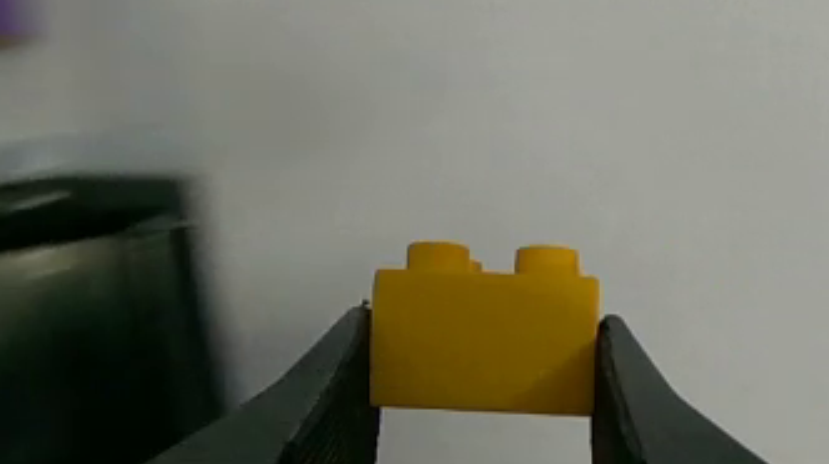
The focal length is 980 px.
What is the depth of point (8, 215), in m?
0.259
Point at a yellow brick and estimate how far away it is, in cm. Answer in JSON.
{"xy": [485, 335], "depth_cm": 13.7}
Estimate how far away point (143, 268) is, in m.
0.305
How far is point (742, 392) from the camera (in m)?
0.450
